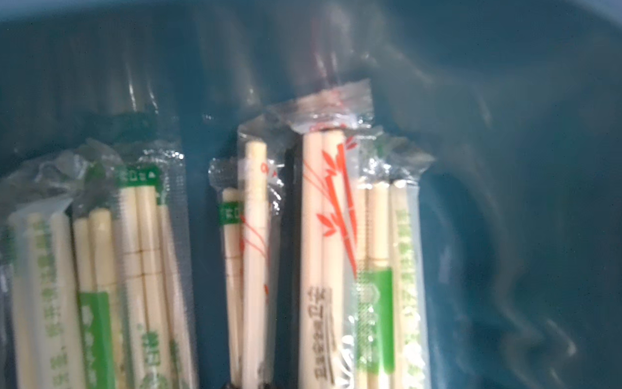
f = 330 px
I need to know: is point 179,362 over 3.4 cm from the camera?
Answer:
Yes.
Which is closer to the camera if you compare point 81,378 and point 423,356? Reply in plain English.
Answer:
Of point 81,378 and point 423,356, the camera is closer to point 81,378.
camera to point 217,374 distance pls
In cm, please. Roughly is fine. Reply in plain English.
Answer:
Point 217,374 has a depth from the camera of 9 cm.
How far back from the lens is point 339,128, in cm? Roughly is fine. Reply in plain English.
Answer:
The z-distance from the camera to point 339,128 is 8 cm.
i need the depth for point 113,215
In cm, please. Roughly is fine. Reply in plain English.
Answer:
The photo places point 113,215 at a depth of 8 cm.
